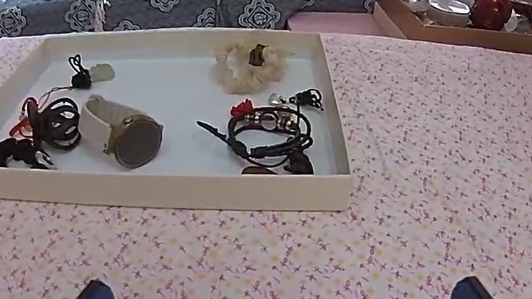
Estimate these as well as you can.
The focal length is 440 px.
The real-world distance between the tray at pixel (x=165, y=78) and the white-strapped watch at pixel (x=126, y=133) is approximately 6 in.
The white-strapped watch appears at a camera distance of 12 in.
